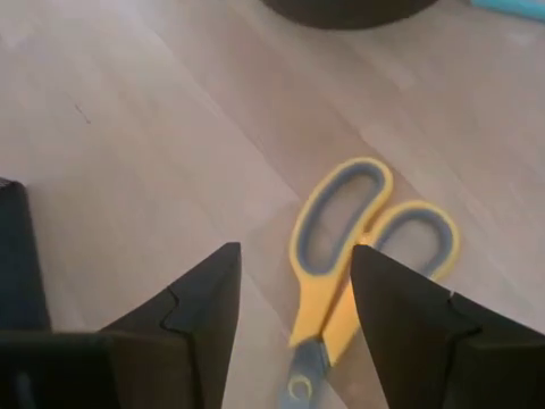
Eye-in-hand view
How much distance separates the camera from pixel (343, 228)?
approx. 7.4 in

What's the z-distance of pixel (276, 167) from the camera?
approx. 8.1 in

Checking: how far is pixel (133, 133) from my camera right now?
approx. 9.1 in

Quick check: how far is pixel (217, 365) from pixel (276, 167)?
approx. 5.5 in

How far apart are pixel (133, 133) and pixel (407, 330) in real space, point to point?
approx. 8.2 in

